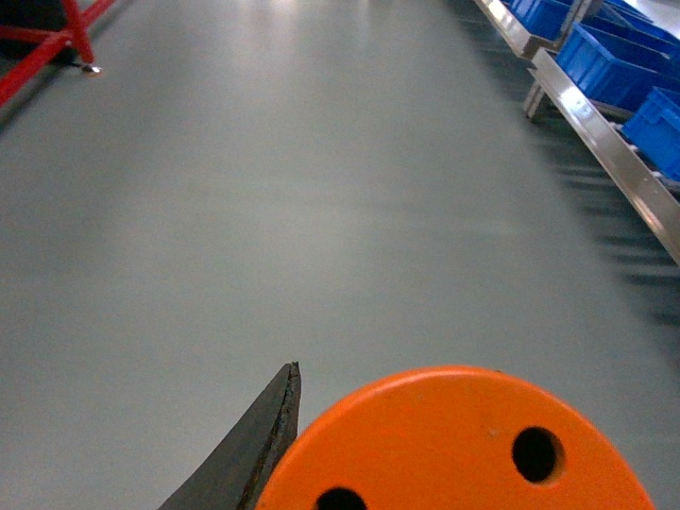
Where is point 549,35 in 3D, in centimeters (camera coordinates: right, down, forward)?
(98.3, -111.6, 205.0)

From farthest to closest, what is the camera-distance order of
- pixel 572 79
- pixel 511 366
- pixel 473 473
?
pixel 572 79, pixel 511 366, pixel 473 473

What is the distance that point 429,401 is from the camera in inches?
2.48

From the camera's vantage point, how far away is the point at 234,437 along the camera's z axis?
0.076 m

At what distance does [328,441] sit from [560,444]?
0.035 metres

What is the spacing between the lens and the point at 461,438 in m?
0.061

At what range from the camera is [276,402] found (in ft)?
0.269

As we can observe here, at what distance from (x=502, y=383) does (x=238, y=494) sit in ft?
0.141

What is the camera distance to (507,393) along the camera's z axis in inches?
2.50

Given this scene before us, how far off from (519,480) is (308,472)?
0.031 m

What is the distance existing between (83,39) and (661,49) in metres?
2.688

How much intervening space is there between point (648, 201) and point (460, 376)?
1.547 m

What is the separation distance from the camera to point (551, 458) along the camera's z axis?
0.065 m

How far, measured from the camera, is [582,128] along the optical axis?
158.7 cm

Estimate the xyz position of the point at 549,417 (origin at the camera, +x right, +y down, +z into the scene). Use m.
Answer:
(0.030, 0.023, 0.063)

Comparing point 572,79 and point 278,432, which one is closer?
point 278,432

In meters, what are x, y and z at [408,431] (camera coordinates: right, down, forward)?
(0.009, 0.024, 0.062)

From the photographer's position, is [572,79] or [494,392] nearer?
[494,392]

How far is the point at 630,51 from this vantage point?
1817 millimetres

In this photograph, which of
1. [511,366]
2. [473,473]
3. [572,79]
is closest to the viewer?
[473,473]

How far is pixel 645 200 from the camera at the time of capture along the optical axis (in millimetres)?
1310

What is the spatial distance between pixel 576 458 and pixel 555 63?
2110 mm

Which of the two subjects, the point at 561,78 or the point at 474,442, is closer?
the point at 474,442
